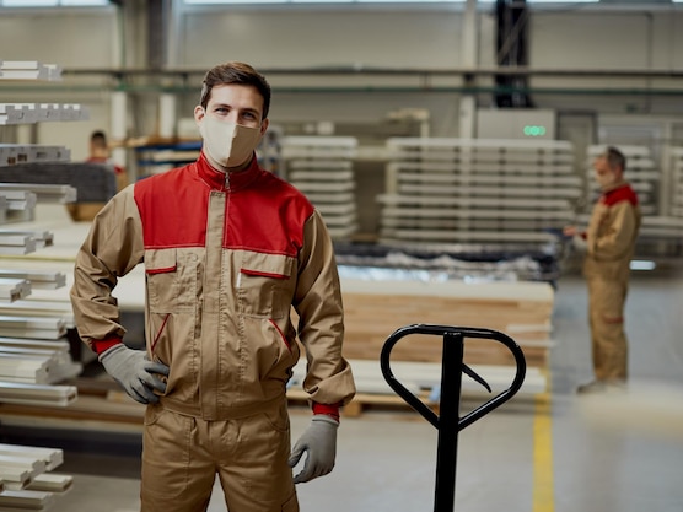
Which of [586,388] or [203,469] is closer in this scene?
[203,469]

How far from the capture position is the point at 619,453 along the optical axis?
633 centimetres

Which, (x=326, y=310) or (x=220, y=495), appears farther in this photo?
(x=220, y=495)

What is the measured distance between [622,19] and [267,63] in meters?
5.36

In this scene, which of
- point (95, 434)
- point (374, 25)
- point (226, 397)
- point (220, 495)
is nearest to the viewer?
point (226, 397)

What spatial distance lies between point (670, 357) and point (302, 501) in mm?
5126

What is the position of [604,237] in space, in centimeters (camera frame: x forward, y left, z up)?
(761, -202, 14)

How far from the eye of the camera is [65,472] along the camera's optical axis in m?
5.69

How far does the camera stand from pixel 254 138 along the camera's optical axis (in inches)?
119

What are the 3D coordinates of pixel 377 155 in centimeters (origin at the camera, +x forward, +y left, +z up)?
(1393, -51, 142)

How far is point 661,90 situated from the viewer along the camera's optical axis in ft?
42.2

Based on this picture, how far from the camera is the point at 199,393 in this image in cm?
299

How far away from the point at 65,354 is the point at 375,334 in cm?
337

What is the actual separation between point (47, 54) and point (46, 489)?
12.5 m

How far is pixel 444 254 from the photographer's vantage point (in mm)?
10234

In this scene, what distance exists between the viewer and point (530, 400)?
7586mm

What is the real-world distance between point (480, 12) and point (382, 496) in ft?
35.5

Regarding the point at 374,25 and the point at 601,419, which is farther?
the point at 374,25

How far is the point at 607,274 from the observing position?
763 centimetres

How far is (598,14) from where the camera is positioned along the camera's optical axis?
14.2 metres

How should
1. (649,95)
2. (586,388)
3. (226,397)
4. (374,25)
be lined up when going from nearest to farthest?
(226,397), (586,388), (649,95), (374,25)

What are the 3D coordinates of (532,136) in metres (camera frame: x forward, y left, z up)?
(12.81, -2.47, 1.54)

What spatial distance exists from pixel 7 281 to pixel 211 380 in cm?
175
